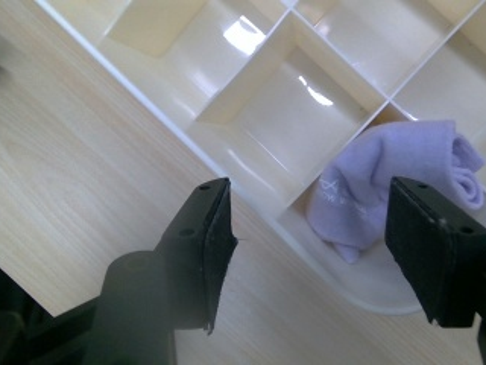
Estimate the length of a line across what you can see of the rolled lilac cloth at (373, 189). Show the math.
Real size ≈ 7.5 cm
Endpoints: (307, 218), (473, 146)
Apparent size = √((473 - 307)² + (218 - 146)²) = 181 px
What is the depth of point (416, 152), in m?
0.117
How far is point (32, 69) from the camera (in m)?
0.208
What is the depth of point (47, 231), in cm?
21.7
